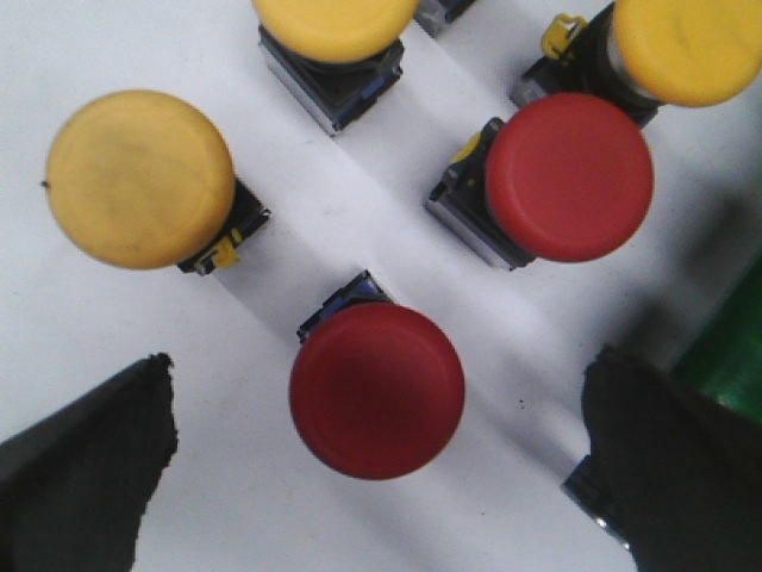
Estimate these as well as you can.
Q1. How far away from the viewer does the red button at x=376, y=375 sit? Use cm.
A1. 12.5 centimeters.

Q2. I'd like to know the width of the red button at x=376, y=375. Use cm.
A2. 3.7 centimeters.

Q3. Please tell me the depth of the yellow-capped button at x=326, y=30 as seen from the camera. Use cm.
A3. 12.5 centimeters.

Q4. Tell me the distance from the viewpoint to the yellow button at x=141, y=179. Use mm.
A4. 122 millimeters.

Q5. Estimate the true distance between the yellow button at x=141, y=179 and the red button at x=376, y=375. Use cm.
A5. 6.4 centimeters.

